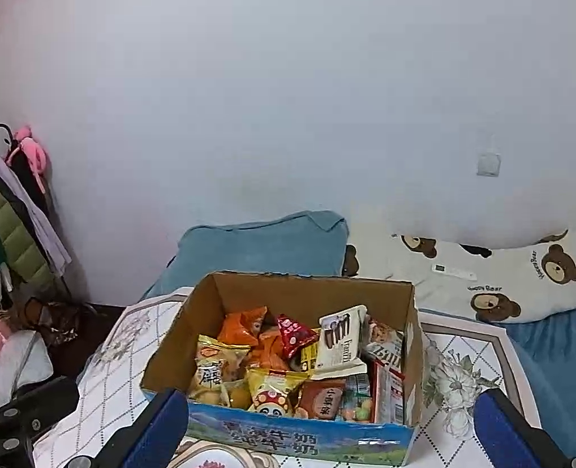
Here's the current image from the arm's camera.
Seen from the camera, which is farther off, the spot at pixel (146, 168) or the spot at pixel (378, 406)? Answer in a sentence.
The spot at pixel (146, 168) is more distant.
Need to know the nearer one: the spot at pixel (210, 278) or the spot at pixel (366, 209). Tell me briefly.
The spot at pixel (210, 278), it seems.
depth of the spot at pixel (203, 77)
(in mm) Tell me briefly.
1376 millimetres or so.
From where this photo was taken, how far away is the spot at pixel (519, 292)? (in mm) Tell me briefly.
About 1080 millimetres from the camera.
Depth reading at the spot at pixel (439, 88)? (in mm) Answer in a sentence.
The depth is 1137 millimetres.
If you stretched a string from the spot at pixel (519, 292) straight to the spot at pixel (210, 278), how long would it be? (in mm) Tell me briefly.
Just about 1099 millimetres.
